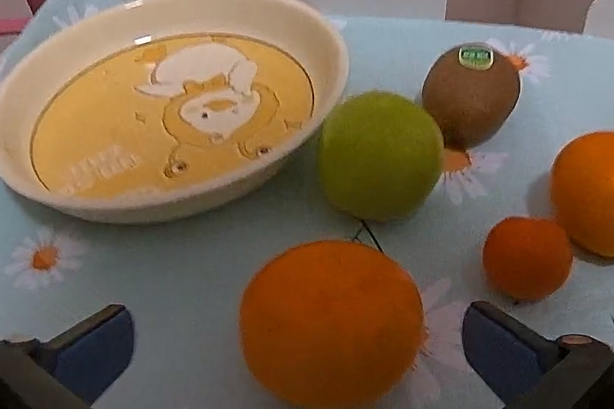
If the green apple @ (x=378, y=142) were turned to face toward the kiwi @ (x=472, y=85), which way would it face in the image, right or left?
(1) left (2) right
=> 2
Sorting the kiwi @ (x=472, y=85) and the green apple @ (x=378, y=142) by pixel x in ascending order, which comes first, the kiwi @ (x=472, y=85) or the green apple @ (x=378, y=142)?
(1) the kiwi (2) the green apple
=> 2
Would cropping away the left half of this picture keep the part of the cream plate @ (x=165, y=105) in view?
(1) yes (2) no
=> 2
